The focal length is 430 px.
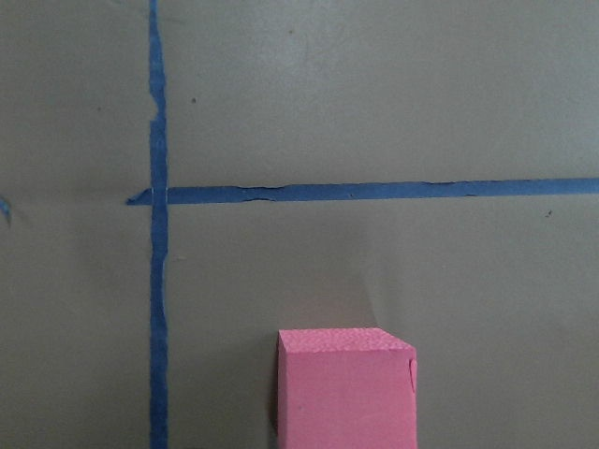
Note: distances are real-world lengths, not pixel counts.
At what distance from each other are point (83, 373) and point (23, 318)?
0.148 ft

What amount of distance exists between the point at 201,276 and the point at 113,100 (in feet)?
0.380

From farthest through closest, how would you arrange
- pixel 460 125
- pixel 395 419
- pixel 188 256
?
pixel 460 125 > pixel 188 256 > pixel 395 419

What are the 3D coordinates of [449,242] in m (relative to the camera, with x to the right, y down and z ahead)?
(0.093, 0.012, 0.269)

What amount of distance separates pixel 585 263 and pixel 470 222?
0.268ft

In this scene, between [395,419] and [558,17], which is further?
[558,17]

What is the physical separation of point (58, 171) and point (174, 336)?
4.55 inches

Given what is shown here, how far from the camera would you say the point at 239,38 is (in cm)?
26.6

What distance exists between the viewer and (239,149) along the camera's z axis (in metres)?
0.260

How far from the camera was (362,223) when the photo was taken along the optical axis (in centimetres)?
26.5

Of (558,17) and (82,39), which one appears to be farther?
(558,17)

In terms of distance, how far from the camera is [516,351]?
0.268 meters

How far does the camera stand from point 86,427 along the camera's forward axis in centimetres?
23.9

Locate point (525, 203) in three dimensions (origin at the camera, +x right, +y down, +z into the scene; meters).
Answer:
(0.144, -0.013, 0.277)

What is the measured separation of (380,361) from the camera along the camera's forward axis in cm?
19.5

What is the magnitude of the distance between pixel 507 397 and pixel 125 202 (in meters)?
0.258

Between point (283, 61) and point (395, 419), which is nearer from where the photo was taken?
point (395, 419)

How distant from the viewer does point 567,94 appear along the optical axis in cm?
28.6

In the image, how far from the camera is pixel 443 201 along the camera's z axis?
271 millimetres

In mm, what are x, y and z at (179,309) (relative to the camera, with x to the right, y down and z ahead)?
(-70, 50, 249)

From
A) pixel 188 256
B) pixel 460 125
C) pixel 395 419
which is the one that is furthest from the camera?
pixel 460 125

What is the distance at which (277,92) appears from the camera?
0.266m

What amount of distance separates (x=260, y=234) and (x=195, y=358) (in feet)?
0.264
